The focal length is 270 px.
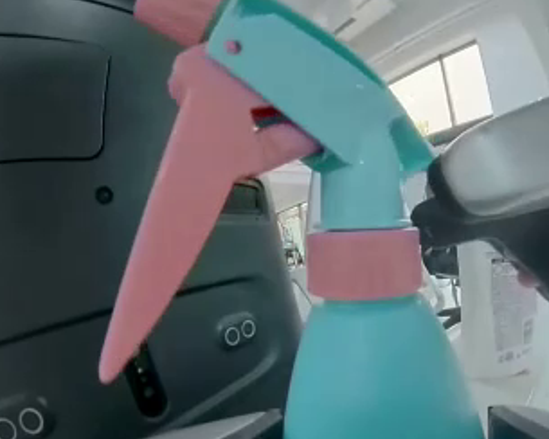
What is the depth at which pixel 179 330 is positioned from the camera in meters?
0.27

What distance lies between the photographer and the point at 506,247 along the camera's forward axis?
8.8 centimetres

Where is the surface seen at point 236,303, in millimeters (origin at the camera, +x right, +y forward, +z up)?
(-47, 320, -95)

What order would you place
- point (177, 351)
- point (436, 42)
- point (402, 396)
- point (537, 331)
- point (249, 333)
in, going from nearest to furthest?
point (402, 396) → point (537, 331) → point (177, 351) → point (249, 333) → point (436, 42)

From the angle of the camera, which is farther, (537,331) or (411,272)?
(537,331)

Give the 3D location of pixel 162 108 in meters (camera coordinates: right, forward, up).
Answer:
(-0.123, 0.307, 0.119)

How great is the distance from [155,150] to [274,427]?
0.29 meters

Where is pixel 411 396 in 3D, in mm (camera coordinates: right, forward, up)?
(29, 47, -40)

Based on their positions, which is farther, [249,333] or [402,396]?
[249,333]

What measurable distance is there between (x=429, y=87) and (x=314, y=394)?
20.838 feet

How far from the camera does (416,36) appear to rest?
4.49 metres

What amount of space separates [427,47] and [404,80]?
986 mm

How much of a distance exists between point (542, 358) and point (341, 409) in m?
0.27

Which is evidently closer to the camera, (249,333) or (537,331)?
(537,331)

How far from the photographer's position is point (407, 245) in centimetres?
6.2

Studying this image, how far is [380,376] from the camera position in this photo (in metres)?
0.05

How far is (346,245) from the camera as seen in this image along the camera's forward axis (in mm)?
64

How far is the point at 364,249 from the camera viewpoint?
0.206 feet

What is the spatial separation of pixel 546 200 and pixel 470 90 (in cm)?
578.5

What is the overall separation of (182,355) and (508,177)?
294mm

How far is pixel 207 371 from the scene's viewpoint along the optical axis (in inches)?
10.60

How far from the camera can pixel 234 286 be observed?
0.32 meters

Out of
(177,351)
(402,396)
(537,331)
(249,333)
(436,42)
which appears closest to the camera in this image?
(402,396)
